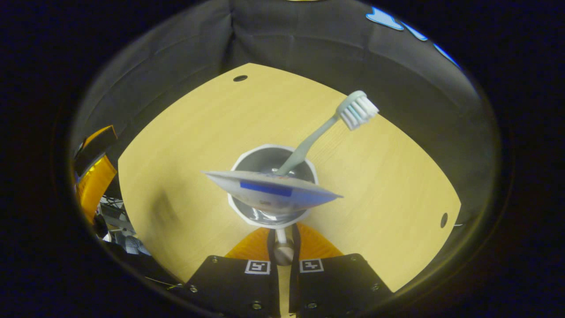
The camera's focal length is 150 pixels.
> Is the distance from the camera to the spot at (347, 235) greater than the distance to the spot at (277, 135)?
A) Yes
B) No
B)
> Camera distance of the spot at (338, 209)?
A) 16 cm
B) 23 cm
B)
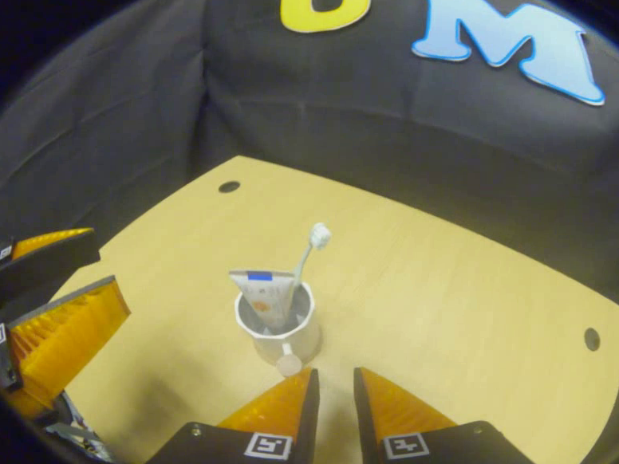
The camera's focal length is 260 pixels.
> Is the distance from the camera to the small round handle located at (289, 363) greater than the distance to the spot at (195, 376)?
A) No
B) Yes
A)
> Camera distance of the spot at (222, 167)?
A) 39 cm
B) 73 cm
B)
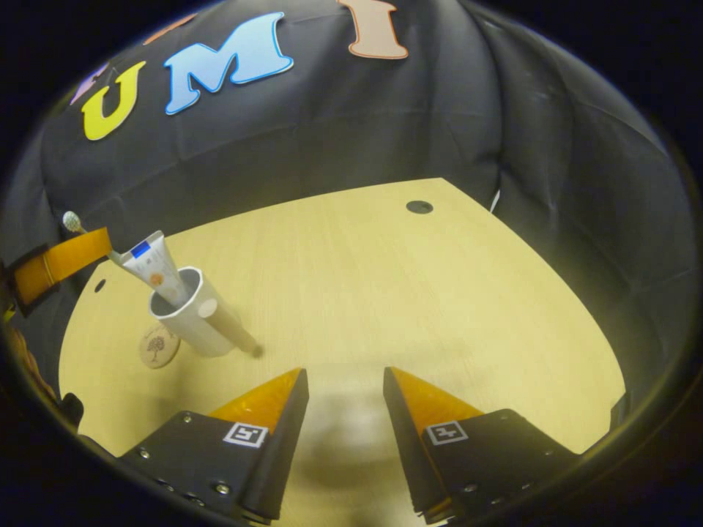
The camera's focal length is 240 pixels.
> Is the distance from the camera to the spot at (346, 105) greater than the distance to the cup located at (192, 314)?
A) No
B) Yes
B)
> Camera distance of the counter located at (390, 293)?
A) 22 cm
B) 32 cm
B)
